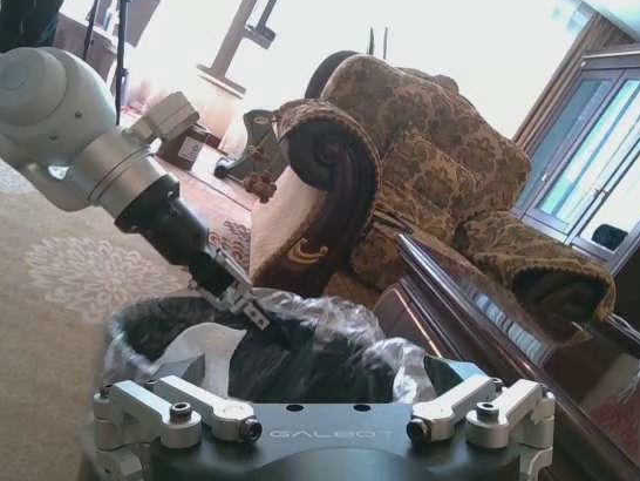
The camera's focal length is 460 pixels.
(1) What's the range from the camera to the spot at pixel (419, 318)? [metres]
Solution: I'd say 0.81 m.
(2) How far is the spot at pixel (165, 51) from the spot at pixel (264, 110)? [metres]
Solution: Roughly 1.10 m.
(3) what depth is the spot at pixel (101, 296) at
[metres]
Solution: Roughly 1.08 m.
